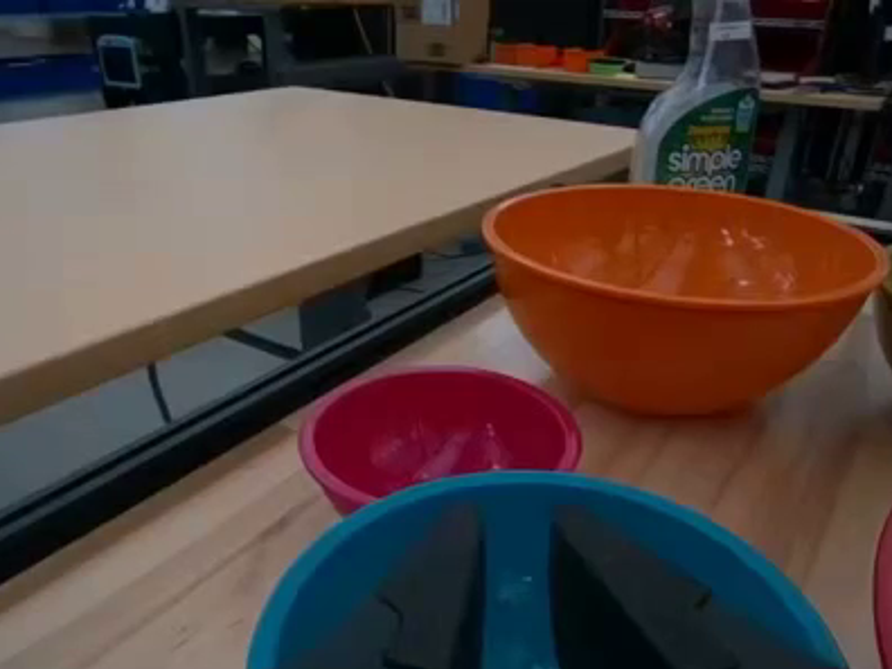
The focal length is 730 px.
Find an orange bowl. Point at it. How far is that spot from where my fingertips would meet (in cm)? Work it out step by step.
Where the fingertips would meet: pixel (532, 541), depth ~ 11.0 cm
Orange bowl: pixel (697, 323), depth ~ 33.8 cm
Ahead = object depth - fingertip depth = 33.8 - 11.0 = 22.8 cm
Right of the fingertips ~ 9.7 cm
Down from the fingertips ~ -6.1 cm
Total distance = sqrt(ahead**2 + right**2 + down**2) = sqrt(22.8**2 + 9.7**2 + (-6.1)**2) = 25.5 cm
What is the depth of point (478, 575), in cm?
8.5
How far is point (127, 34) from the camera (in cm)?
306.5
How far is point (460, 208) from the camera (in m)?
0.66
